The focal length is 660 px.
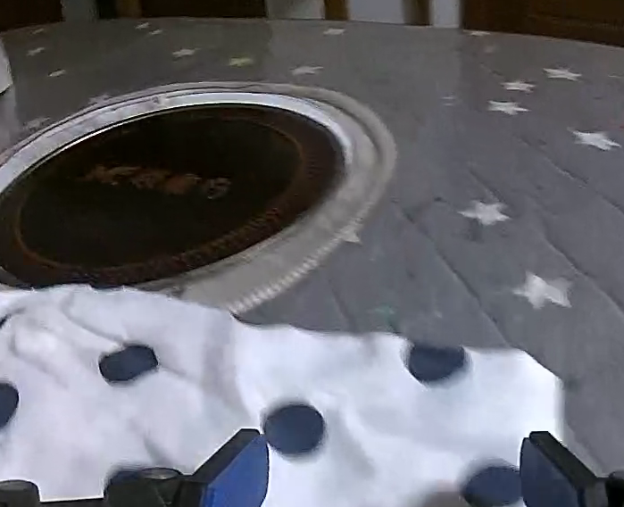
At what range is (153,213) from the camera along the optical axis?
0.38m

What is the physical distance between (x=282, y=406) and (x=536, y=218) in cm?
18.6

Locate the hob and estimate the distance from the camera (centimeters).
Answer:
[163,197], 39.0 centimeters

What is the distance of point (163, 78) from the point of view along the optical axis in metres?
0.57

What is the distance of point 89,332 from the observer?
228mm

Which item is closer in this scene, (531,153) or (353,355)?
(353,355)

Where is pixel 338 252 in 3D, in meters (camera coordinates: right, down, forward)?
(0.013, -0.001, 0.319)

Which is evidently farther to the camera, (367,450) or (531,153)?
(531,153)

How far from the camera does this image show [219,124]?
470 millimetres

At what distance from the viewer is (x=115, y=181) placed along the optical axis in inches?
16.43

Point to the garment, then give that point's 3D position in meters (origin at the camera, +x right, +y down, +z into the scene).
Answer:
(181, 425), at (-0.040, 0.052, 0.194)

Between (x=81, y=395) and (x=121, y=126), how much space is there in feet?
1.09

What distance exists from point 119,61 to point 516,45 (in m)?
0.39

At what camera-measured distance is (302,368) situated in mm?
210

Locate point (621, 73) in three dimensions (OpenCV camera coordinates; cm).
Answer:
(25.1, -15.2, 48.9)

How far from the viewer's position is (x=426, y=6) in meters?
2.26

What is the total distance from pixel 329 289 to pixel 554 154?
0.18 m

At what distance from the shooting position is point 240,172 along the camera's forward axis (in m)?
0.41

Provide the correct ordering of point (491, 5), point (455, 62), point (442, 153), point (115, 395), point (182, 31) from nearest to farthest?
point (115, 395) < point (442, 153) < point (455, 62) < point (182, 31) < point (491, 5)
